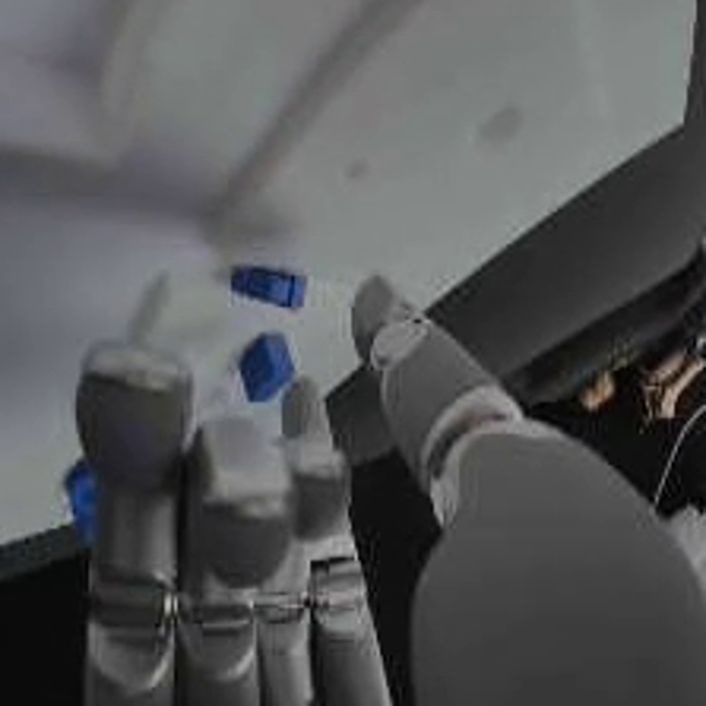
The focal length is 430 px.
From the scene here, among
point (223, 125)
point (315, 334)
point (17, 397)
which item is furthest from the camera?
point (315, 334)

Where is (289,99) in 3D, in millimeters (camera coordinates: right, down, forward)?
(-16, -51, 103)

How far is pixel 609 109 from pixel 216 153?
145 millimetres

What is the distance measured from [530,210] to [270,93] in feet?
0.489

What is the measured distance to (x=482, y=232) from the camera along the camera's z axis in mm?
204

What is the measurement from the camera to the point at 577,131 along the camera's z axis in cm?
15.4

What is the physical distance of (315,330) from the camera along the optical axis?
20.9 centimetres

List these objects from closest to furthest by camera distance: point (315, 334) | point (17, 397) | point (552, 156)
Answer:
point (17, 397)
point (552, 156)
point (315, 334)

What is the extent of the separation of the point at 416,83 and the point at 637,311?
1.410m

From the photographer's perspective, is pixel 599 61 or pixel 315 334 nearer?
pixel 599 61

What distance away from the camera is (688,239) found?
1.244 feet

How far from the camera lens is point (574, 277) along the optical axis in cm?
34.9

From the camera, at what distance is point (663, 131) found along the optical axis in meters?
0.175

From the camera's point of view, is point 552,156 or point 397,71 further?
point 552,156

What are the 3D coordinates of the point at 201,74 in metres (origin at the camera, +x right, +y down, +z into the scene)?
(-0.033, -0.050, 0.086)

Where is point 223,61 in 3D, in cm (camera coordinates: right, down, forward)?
(-2.8, -5.2, 8.7)

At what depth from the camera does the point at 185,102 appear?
90 millimetres

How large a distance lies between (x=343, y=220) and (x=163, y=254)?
0.194 ft

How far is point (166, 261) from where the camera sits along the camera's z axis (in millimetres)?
126

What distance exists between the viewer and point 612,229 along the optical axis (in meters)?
0.285

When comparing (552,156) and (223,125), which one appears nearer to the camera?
(223,125)
